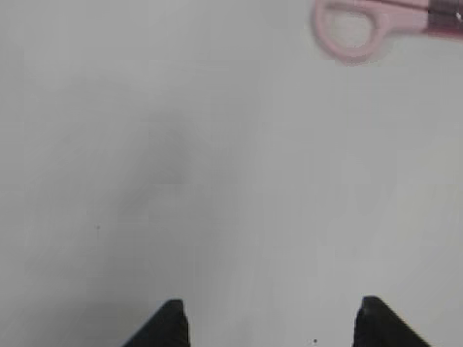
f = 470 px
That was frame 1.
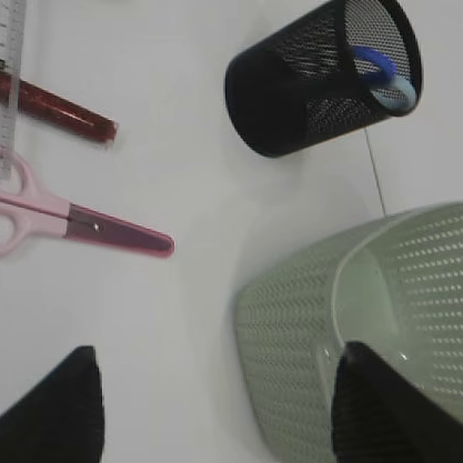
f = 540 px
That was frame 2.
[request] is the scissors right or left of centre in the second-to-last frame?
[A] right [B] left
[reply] [A]
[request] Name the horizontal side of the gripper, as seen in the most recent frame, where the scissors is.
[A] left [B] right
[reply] [A]
